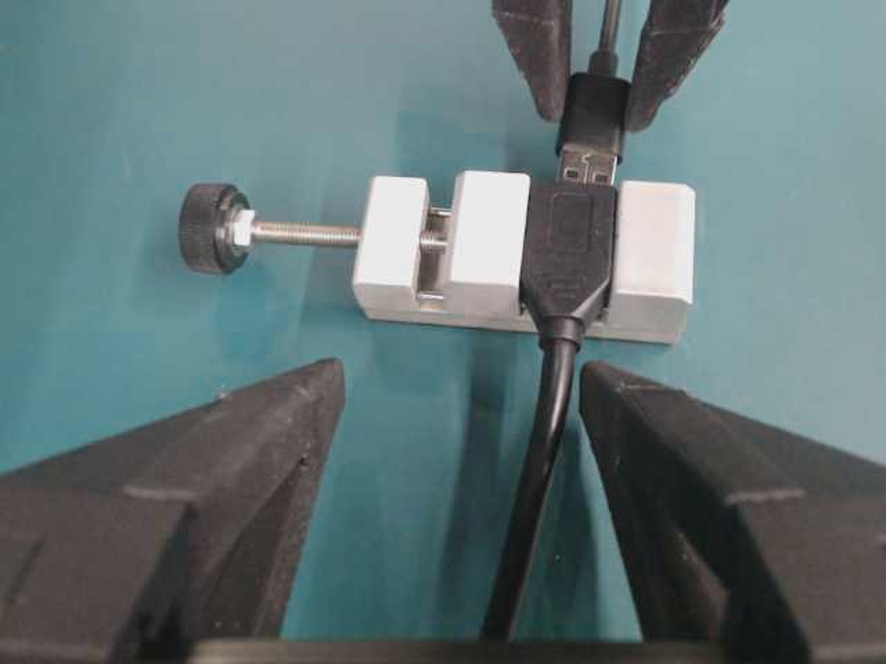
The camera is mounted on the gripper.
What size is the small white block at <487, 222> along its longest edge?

It measures roughly 1.1 inches.

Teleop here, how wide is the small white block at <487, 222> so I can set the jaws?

The small white block at <487, 222>: about 0.6 inches.

